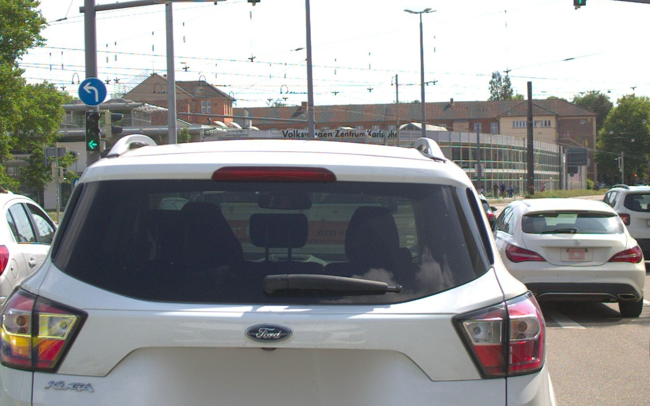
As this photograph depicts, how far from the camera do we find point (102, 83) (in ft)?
90.9

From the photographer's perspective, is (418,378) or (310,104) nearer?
(418,378)

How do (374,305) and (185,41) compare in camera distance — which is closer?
(374,305)

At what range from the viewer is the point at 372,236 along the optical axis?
3.62 metres

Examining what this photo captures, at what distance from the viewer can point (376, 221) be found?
3719mm

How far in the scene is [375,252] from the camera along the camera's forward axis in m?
3.69

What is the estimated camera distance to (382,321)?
361 centimetres

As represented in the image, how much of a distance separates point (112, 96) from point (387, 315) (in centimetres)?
2466

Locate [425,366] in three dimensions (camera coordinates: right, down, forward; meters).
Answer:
(0.27, 0.44, 3.59)

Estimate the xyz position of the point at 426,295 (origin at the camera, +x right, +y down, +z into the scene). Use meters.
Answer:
(0.28, 0.25, 3.65)

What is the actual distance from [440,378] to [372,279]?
325 mm

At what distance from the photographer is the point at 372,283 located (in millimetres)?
3613

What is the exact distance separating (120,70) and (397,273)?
24.7m

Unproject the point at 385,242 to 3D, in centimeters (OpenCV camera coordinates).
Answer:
(16, 11, 366)

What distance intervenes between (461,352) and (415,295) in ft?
0.65

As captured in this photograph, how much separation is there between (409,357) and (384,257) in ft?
0.91

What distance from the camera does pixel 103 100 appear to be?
90.9 ft

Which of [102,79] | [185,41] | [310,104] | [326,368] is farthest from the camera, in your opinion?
[310,104]

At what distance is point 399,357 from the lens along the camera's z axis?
361 centimetres

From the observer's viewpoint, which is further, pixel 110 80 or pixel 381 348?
pixel 110 80

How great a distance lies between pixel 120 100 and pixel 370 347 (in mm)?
24602

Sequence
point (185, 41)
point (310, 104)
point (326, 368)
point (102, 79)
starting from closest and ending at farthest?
point (326, 368) → point (102, 79) → point (185, 41) → point (310, 104)

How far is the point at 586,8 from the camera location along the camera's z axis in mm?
28039
